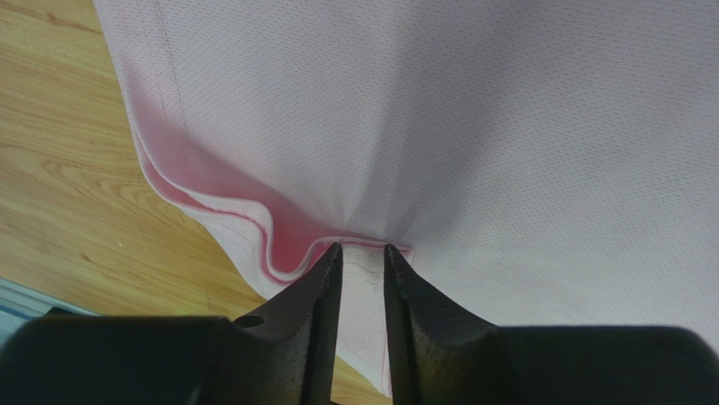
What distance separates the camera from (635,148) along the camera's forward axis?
0.103 m

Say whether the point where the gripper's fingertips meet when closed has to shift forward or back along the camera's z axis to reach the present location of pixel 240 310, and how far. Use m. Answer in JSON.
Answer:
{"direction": "forward", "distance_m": 0.082}

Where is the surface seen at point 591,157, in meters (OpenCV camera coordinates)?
(0.067, -0.015, 0.108)

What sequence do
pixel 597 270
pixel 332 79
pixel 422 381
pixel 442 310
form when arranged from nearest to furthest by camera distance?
pixel 422 381, pixel 442 310, pixel 332 79, pixel 597 270

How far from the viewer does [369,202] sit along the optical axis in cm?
14.1

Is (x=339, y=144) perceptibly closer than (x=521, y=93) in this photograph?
No

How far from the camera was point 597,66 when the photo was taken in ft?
0.304

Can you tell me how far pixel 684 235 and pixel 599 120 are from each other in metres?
0.053

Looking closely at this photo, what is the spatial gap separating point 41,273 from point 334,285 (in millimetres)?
292

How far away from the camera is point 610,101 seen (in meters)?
0.097

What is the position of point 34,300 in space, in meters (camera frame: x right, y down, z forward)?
(-0.291, 0.083, 0.317)

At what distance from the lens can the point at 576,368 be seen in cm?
3.0

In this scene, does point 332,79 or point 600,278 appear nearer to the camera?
point 332,79

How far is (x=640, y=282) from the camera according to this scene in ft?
0.434

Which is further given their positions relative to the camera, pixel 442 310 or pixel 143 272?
pixel 143 272

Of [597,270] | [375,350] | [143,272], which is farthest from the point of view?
[143,272]

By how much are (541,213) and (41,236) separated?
0.967 feet

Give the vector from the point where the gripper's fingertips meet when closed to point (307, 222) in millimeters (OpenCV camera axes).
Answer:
(-24, -11, 7)

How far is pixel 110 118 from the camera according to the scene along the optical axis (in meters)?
0.150

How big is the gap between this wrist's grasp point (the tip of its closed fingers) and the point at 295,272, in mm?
38

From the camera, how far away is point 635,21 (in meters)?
0.085

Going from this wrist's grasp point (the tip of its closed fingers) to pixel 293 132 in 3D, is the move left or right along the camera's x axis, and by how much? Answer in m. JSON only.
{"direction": "left", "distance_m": 0.024}

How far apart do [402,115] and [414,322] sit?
6.7 cm

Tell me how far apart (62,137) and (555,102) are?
0.204 metres

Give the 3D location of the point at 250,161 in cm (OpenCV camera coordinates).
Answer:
(-4.5, -1.7, 14.3)

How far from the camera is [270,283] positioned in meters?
0.173
